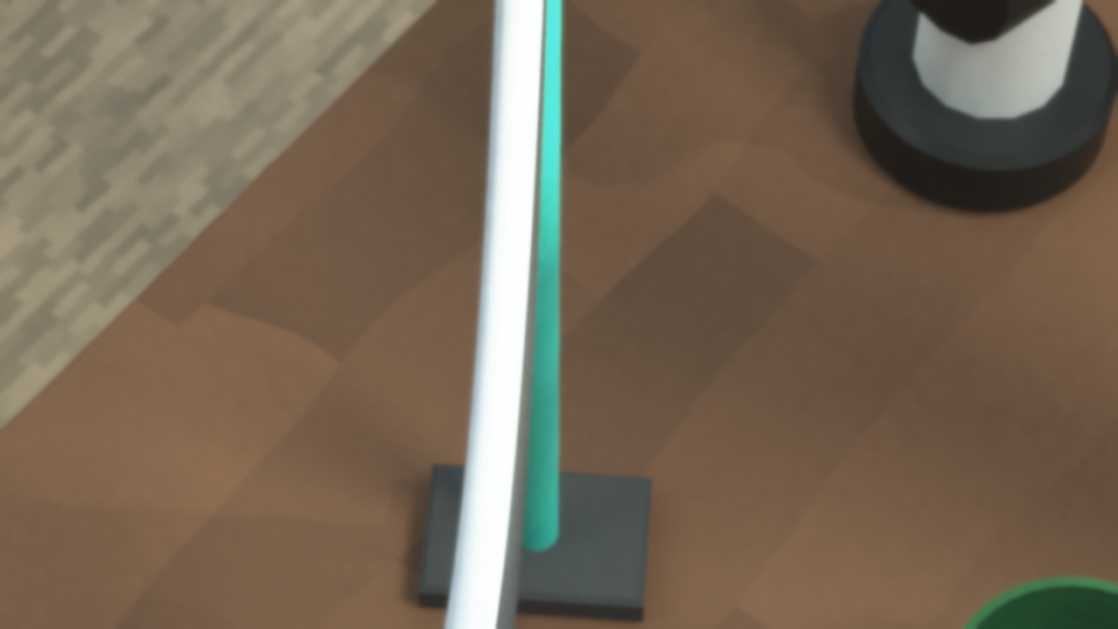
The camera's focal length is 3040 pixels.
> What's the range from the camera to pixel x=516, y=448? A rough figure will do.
About 0.79 m
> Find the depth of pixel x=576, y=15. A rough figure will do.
About 1.18 m
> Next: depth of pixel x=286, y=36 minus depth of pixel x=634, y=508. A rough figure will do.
About 0.99 m
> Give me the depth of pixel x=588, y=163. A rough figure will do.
About 1.14 m
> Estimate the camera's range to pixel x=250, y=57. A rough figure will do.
About 2.03 m
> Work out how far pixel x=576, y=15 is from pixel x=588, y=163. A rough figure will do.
About 0.07 m
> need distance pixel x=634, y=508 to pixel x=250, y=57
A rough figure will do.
About 1.04 m
